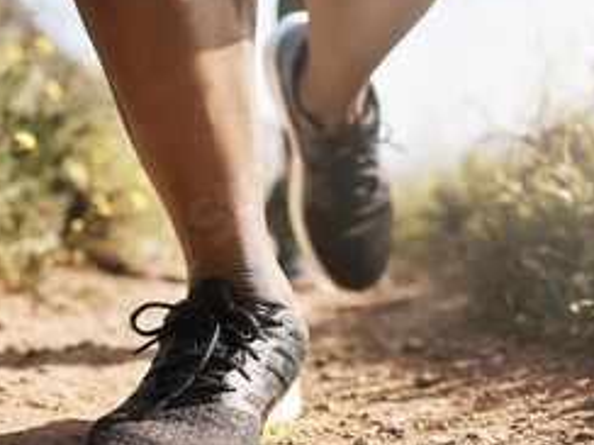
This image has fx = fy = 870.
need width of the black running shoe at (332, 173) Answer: 8.4 centimetres
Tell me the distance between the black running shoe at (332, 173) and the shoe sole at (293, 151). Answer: 5.8 centimetres
